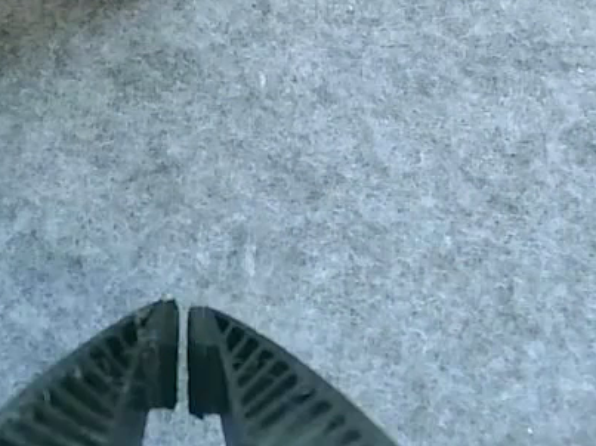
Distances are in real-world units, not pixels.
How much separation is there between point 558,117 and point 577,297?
0.049m

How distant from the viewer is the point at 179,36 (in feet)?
0.594

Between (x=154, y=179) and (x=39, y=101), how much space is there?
38 mm

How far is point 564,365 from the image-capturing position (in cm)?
16.9

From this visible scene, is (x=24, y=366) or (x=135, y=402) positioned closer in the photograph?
(x=135, y=402)

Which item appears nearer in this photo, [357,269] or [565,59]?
[357,269]

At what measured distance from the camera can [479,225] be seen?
176 mm

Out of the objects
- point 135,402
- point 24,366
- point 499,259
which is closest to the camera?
point 135,402

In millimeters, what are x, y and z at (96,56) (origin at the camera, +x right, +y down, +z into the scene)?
(-54, -45, 176)

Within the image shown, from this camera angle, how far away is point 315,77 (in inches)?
7.19

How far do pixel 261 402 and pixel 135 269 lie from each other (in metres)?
0.070

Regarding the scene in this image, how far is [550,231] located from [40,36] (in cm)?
14.4

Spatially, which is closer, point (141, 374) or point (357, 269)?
point (141, 374)

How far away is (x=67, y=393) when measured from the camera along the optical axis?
0.101 m

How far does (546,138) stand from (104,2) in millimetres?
127

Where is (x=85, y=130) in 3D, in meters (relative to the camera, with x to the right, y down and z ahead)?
(-0.055, -0.024, 0.169)

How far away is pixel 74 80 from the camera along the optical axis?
0.173m

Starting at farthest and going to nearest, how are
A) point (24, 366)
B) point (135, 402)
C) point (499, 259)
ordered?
point (499, 259), point (24, 366), point (135, 402)

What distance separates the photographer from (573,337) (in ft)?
0.563

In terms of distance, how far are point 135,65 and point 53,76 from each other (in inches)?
0.85

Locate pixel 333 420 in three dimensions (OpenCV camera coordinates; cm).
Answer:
(0.5, 2.8, 9.9)

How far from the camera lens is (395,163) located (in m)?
0.178

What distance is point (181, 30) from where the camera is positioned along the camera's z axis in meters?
0.182
